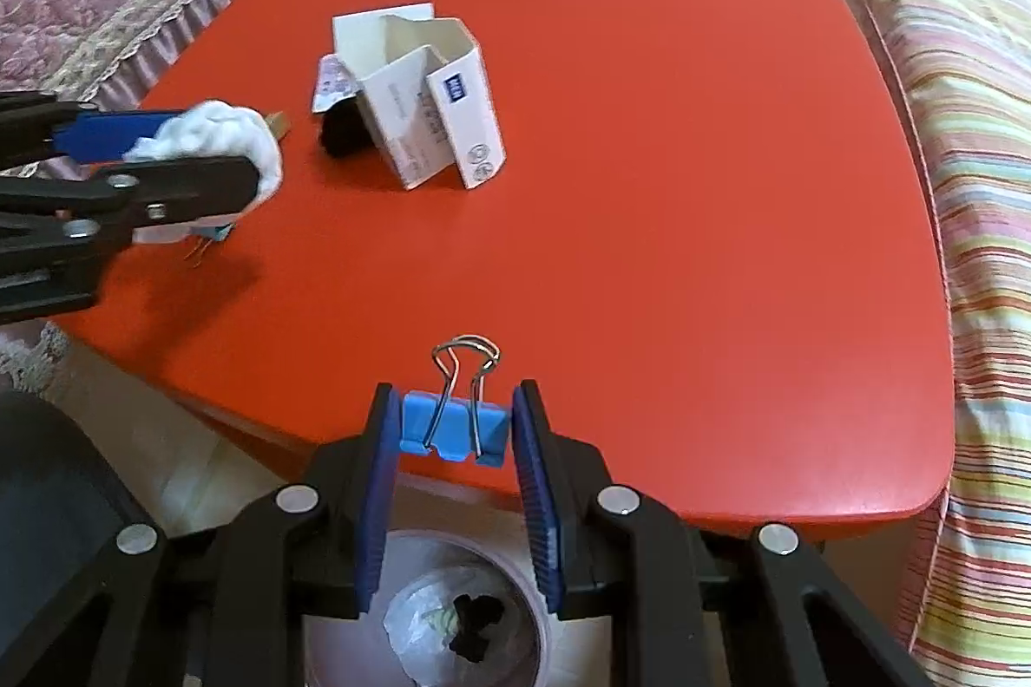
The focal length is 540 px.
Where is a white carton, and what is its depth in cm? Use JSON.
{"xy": [419, 68], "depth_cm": 20.6}
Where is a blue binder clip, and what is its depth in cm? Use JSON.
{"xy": [458, 428], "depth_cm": 12.3}
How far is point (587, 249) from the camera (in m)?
0.212
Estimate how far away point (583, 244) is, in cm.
21.3
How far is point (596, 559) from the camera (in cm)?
6.8
